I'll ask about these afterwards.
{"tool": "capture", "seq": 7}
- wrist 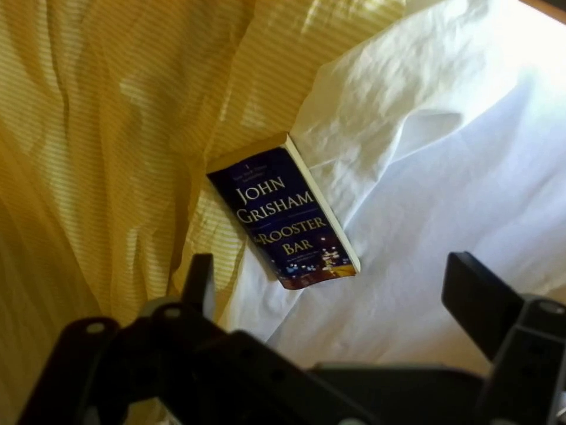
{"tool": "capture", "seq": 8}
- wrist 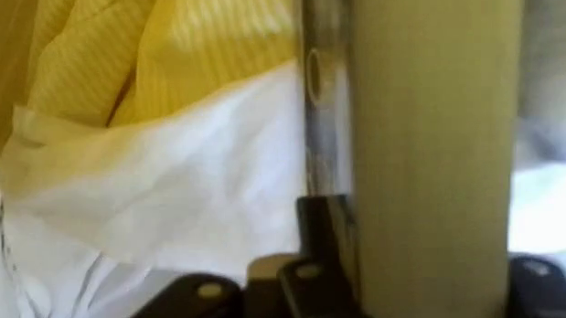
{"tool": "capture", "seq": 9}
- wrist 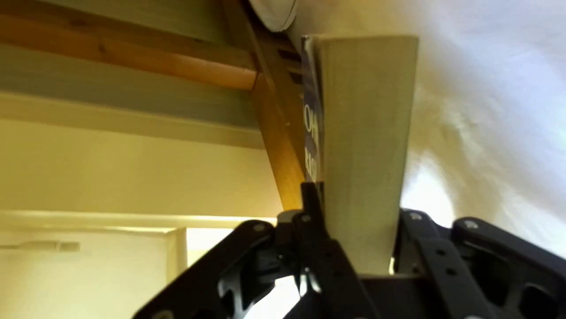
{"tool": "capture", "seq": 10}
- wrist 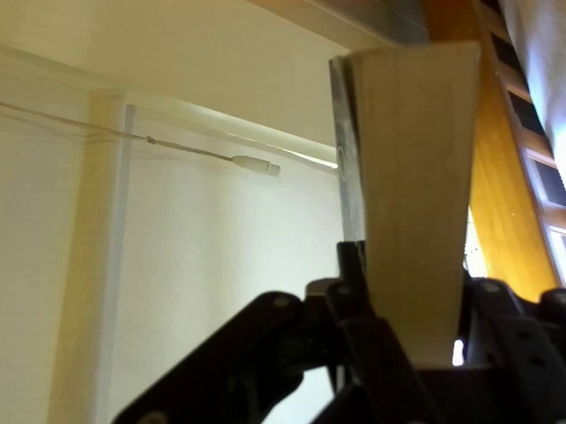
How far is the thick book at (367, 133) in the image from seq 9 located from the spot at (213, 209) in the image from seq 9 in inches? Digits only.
14.1
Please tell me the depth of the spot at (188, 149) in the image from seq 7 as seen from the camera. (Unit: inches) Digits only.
20.8
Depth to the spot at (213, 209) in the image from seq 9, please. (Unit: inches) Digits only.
17.2
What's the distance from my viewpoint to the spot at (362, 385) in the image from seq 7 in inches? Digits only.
3.6
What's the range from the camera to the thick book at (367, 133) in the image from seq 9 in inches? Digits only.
4.2
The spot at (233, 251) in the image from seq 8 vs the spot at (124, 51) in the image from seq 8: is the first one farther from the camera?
nope
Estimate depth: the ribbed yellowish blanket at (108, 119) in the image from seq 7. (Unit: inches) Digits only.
21.9
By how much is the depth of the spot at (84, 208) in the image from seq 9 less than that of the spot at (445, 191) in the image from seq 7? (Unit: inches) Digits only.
3.9
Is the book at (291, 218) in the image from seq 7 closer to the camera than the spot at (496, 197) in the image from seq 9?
nope
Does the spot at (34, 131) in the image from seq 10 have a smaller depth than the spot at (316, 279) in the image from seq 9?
nope
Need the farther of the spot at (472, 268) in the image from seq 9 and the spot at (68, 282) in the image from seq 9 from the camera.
spot at (68, 282) in the image from seq 9
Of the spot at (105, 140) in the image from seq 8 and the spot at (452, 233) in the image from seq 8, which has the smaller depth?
spot at (452, 233) in the image from seq 8
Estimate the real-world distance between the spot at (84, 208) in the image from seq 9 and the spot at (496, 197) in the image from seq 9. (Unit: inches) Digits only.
16.5
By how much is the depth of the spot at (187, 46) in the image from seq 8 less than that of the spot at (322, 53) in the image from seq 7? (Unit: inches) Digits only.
3.8
